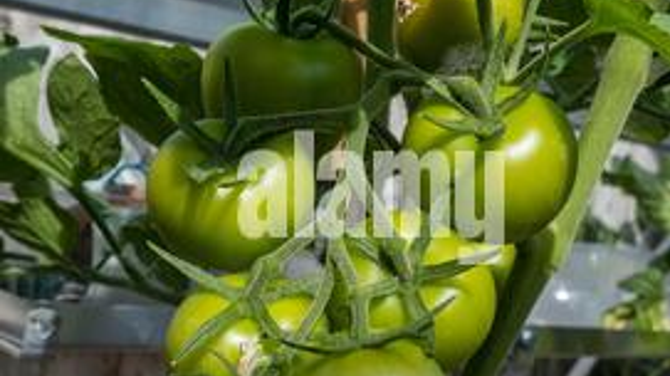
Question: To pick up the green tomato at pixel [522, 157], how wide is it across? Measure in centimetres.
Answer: Around 6.7 cm

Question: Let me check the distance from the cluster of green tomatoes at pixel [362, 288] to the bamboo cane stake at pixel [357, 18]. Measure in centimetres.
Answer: Around 11.6 cm

